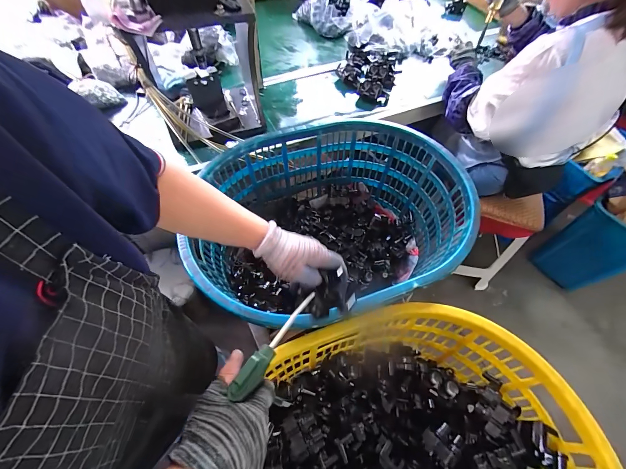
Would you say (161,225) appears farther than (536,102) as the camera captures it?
No

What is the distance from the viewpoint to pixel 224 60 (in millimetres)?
1021

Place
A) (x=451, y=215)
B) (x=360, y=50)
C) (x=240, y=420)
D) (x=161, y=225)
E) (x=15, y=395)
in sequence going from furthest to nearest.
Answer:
(x=360, y=50)
(x=451, y=215)
(x=161, y=225)
(x=240, y=420)
(x=15, y=395)

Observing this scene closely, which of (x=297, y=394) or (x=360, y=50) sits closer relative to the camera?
(x=297, y=394)

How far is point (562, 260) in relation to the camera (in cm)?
140.0

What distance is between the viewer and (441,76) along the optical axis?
1.10 meters

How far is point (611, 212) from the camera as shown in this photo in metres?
1.18

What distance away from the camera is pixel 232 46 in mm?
1007

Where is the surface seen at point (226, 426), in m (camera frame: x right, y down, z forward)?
(-0.084, 0.186, 0.278)

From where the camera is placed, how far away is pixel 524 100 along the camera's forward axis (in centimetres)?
75.9

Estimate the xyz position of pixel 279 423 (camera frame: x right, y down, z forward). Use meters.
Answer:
(-0.054, 0.304, 0.462)

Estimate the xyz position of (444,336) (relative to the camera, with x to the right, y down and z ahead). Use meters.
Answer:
(0.263, 0.203, 0.572)

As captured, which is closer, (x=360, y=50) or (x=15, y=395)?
(x=15, y=395)

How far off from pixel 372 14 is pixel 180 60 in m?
0.81

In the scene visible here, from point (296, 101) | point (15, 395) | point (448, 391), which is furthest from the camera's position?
point (296, 101)

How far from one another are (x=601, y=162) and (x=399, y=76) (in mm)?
894

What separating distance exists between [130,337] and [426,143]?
742mm

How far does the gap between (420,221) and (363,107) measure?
43.6 centimetres

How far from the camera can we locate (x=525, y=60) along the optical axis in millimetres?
721

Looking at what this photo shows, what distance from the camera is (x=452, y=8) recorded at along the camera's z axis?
4.727 feet

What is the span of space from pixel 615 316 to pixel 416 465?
1641 mm

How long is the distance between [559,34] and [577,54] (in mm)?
63

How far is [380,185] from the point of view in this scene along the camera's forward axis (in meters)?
0.90
